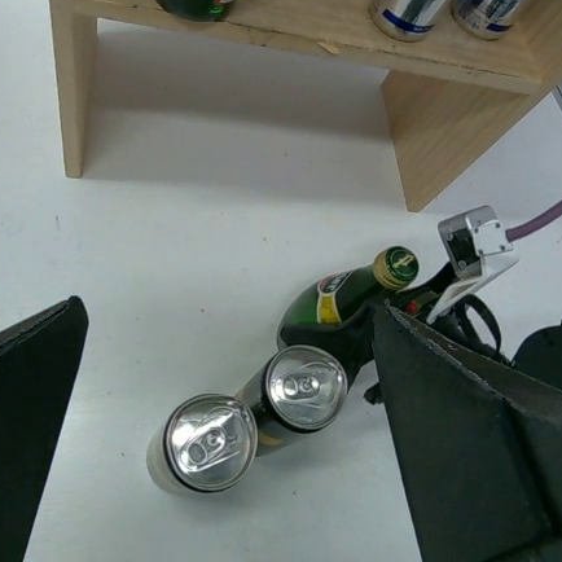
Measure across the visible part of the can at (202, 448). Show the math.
True size: about 5.4 cm
Edges: (202, 395), (202, 492)
Size in pixels = 492 - 395 = 97 px
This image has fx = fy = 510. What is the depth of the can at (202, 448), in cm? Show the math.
Distance = focal length * true size / size in pixels = 510 * 5.4 / 97 = 28.4 cm
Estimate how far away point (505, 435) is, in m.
0.074
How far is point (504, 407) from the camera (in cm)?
7.7
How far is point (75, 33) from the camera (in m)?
0.373
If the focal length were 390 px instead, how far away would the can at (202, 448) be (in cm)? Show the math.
Distance = focal length * true size / size in pixels = 390 * 5.4 / 97 = 21.7 cm
